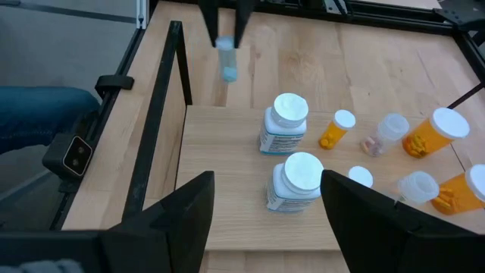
Query: If the white-capped white plastic bottle located at [392, 127] drifted to the left in the image and the small pale blue bottle located at [224, 42] didn't move, would the two get closer horizontally?
Result: Yes
Query: In the camera's view, should the gripper head left or right to get from the white-capped white plastic bottle located at [392, 127] to the small pale blue bottle located at [224, 42]?
Result: Left
Query: If pixel rows were numbered from the bottom of the photo upward, which of the small pale blue bottle located at [224, 42] or the white cap located at [450, 125] would sit on a higher-numbered row?
Result: The small pale blue bottle
